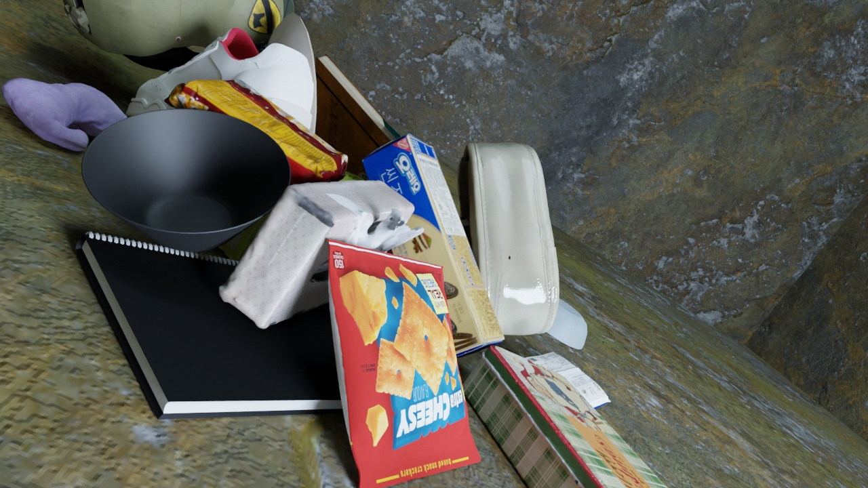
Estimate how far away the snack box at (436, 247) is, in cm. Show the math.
Endpoints: (390, 141), (469, 353)
Real size ≈ 21.0 cm
Size in pixels = √((469 − 390)² + (353 − 141)²) = 226 px
Focal length ≈ 620 px
Depth = focal length × real size ÷ size in pixels = 620 × 21.0 ÷ 226 = 57.6 cm
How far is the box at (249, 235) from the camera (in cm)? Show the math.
Endpoints: (224, 255), (353, 173)
Real size ≈ 14.7 cm
Size in pixels = √((353 − 224)² + (255 − 173)²) = 153 px
Depth = focal length × real size ÷ size in pixels = 620 × 14.7 ÷ 153 = 59.6 cm
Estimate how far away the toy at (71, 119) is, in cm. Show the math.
Endpoints: (4, 83), (111, 125)
Real size ≈ 9.7 cm
Size in pixels = √((111 − 4)² + (125 − 83)²) = 115 px
Depth = focal length × real size ÷ size in pixels = 620 × 9.7 ÷ 115 = 52.3 cm
